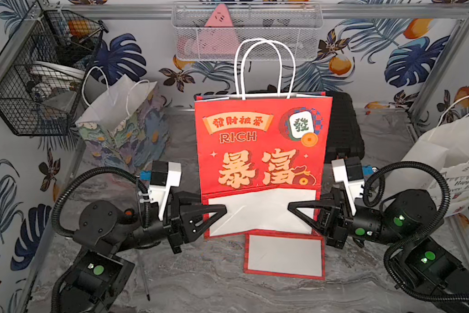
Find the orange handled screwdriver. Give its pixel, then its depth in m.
(139, 257), 0.906 m
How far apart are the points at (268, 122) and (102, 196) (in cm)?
69.4
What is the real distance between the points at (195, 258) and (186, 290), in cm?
8.1
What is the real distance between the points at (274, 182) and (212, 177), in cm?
10.9
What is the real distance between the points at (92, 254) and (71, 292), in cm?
6.6
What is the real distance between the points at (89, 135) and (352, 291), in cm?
77.7
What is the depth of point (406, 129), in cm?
120.8
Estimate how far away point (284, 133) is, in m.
0.539
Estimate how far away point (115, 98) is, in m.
0.960
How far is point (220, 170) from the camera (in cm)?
56.5
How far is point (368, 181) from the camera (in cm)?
56.7
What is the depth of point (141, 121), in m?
0.929
